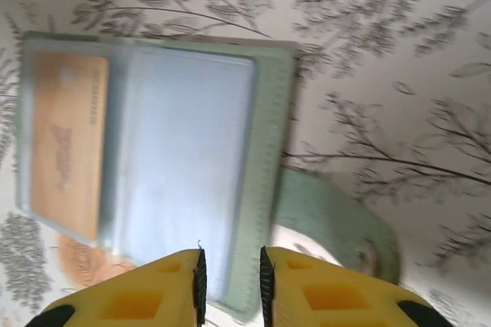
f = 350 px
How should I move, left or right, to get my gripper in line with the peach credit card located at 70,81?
left
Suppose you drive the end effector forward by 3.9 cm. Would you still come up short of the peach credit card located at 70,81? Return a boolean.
true
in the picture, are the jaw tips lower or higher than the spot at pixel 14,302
higher
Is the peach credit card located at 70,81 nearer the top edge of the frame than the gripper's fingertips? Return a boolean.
true
